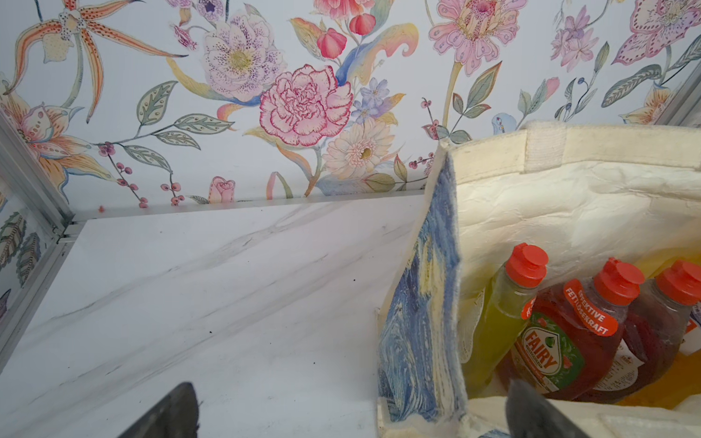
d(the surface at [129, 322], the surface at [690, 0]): 0.984 m
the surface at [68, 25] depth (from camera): 0.398 m
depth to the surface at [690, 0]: 0.519 m
